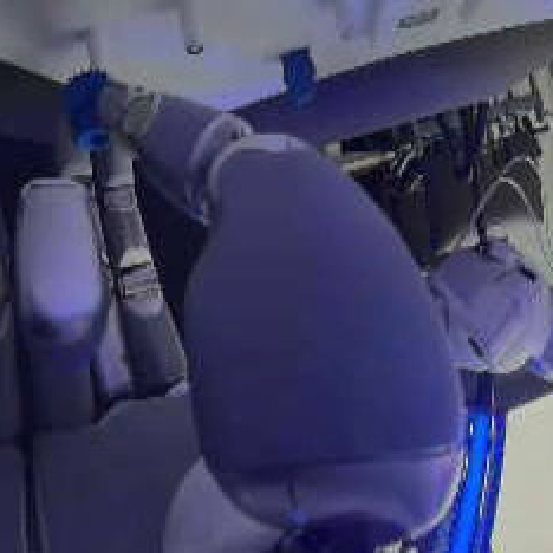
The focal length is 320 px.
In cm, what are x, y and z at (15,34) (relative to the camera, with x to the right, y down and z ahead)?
(-9.7, -7.3, 7.7)

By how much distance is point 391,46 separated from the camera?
0.20 m

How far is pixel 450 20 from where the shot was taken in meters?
0.17

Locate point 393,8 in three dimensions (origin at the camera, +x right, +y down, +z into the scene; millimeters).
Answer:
(66, -104, 136)

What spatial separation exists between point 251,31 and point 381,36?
87 mm

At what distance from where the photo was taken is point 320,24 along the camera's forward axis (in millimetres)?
153

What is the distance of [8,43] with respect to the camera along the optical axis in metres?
0.08

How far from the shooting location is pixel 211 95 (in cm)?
21.1

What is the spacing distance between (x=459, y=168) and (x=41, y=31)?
3.103ft

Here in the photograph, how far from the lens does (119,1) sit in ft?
0.29

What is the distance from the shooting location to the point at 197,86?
0.619 ft

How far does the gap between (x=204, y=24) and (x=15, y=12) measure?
0.08 m

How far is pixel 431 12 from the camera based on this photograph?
0.15 metres

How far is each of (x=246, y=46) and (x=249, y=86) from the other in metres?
0.06

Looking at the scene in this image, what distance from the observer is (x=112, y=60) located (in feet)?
0.41

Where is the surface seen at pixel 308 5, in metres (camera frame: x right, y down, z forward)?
(0.021, -0.103, 0.133)
